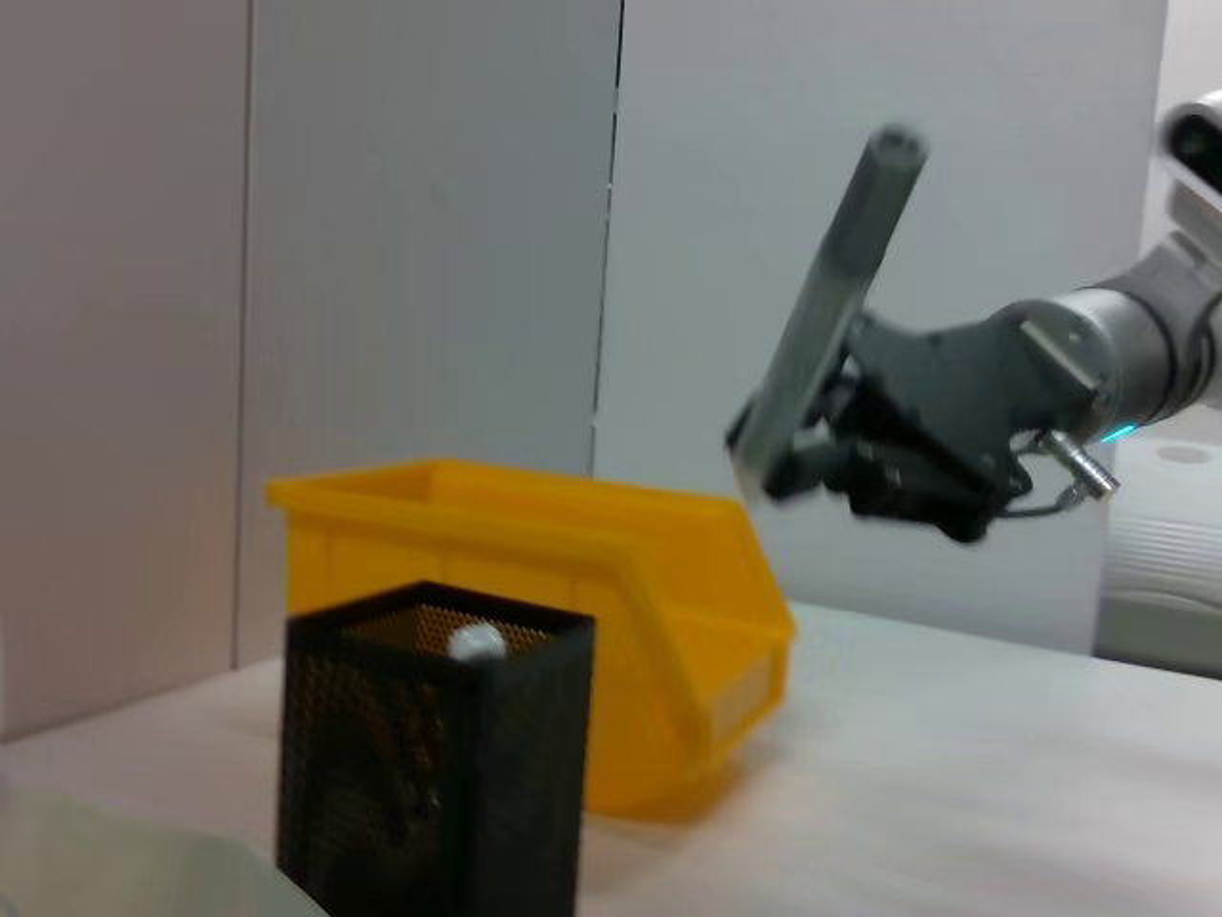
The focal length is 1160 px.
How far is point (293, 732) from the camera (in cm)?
35.2
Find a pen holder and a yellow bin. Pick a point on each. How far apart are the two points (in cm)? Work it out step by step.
Pen holder: at (434, 768), depth ~ 33.0 cm
Yellow bin: at (669, 568), depth ~ 59.3 cm
Difference in the image plane ~ 8.9 cm
Depth difference = 59.3 - 33.0 = 26.3 cm
Total distance = sqrt(difference in the image plane**2 + depth difference**2) = sqrt(8.9**2 + 26.3**2) = 27.8 cm
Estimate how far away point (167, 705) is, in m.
0.589
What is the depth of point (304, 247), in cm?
65.7
